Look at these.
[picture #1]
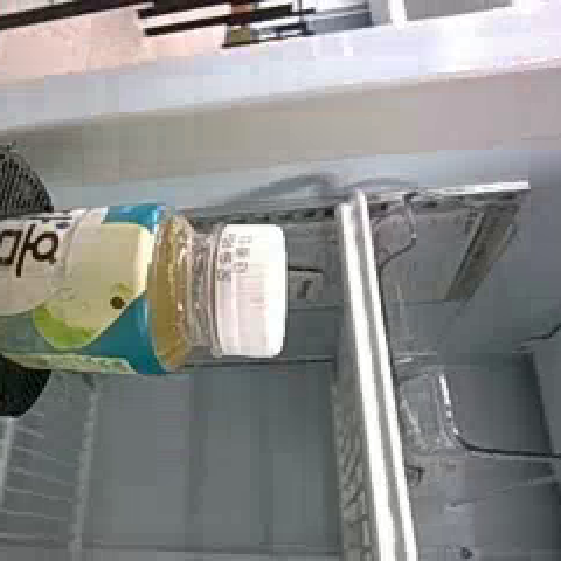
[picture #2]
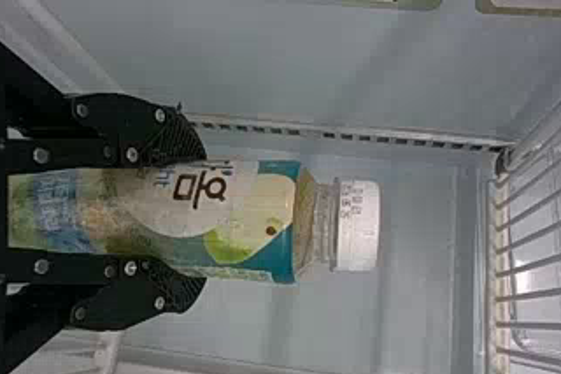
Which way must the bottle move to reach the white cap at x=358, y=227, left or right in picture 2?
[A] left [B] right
[B]
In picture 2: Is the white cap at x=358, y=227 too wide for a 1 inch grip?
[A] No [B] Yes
[A]
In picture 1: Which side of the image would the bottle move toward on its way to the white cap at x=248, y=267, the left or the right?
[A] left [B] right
[B]
